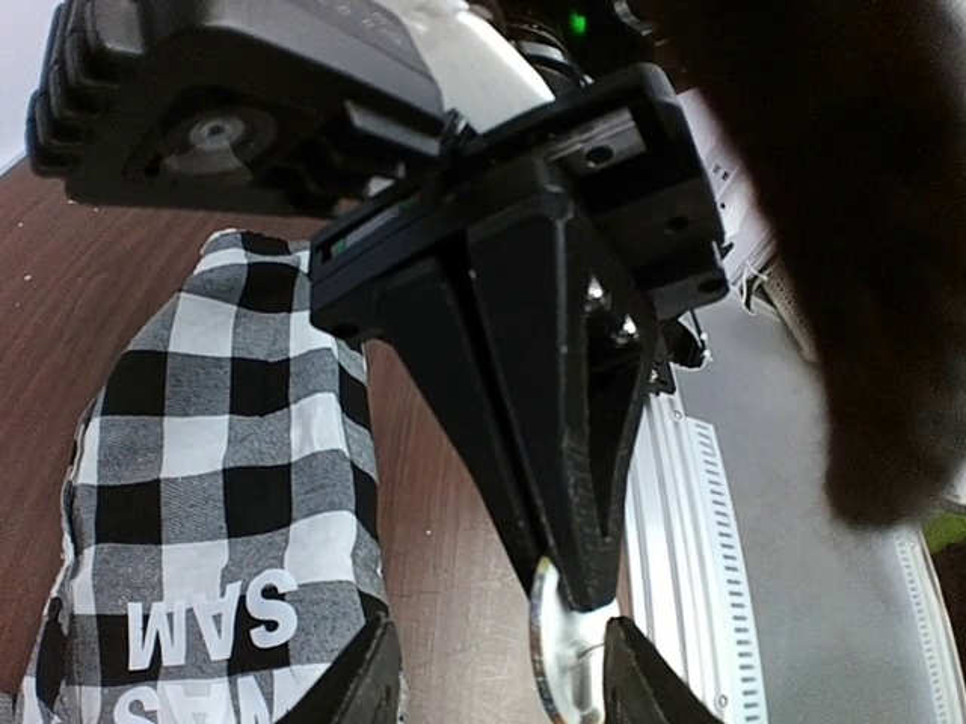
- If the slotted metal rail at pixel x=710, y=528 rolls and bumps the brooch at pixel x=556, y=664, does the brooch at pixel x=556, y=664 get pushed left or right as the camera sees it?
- left
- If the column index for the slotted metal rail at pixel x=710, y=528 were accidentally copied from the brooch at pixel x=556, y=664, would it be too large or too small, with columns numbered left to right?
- too small
